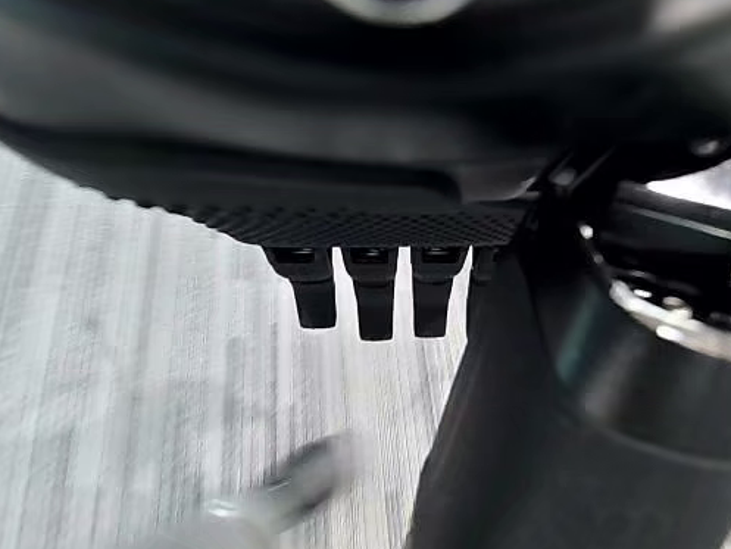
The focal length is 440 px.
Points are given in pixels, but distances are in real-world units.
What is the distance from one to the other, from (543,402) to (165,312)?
68.3cm

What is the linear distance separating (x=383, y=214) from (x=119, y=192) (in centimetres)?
3.9

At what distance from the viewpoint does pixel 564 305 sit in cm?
5.8

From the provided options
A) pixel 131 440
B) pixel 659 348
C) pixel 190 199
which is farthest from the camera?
pixel 131 440

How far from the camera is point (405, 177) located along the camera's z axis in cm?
6.4

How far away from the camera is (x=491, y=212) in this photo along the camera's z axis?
0.074 meters

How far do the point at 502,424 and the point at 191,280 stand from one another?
68.2 cm

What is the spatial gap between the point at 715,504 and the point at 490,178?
2.13 inches

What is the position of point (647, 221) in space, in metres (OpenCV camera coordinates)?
(0.039, -0.007, 0.057)

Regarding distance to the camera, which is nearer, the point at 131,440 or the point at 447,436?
the point at 447,436

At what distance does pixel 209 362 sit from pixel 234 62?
63.9cm

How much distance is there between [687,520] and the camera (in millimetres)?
55

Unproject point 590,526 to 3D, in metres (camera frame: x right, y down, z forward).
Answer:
(0.032, 0.036, 0.059)

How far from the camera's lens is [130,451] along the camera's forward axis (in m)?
0.587

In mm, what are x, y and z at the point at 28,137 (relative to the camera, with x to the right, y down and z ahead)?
(-42, -17, 63)

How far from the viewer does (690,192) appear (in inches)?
2.20

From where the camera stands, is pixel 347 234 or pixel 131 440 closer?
pixel 347 234

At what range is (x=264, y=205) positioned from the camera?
7.6cm

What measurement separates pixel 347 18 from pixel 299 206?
3.3cm

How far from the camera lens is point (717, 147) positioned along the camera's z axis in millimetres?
57

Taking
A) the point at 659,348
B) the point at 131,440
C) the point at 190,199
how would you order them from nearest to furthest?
1. the point at 659,348
2. the point at 190,199
3. the point at 131,440

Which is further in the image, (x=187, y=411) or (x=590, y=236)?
(x=187, y=411)

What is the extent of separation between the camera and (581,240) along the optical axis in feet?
0.192
